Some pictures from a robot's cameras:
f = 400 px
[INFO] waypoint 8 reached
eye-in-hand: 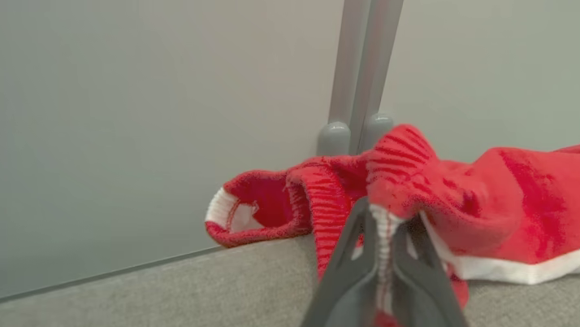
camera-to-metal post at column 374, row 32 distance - 0.41 meters
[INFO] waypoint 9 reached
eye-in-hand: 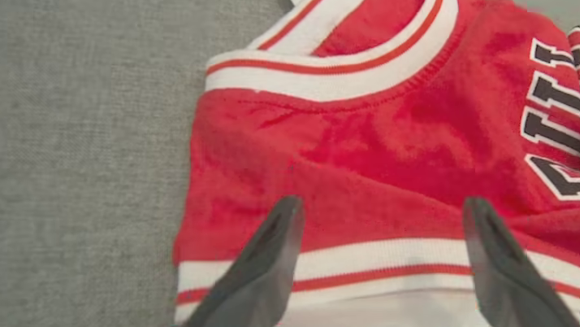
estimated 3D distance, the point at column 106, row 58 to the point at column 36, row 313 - 0.09 meters
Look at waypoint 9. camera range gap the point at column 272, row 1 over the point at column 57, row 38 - 0.04 meters
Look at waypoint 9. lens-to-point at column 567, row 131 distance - 0.14 meters
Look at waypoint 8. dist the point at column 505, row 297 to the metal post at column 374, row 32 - 0.33 meters
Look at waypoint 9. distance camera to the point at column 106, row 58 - 0.16 meters
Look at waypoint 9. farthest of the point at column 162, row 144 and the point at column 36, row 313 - the point at column 162, row 144
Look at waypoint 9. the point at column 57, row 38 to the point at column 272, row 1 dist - 0.09 meters
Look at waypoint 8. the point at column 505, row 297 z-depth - 0.14 meters
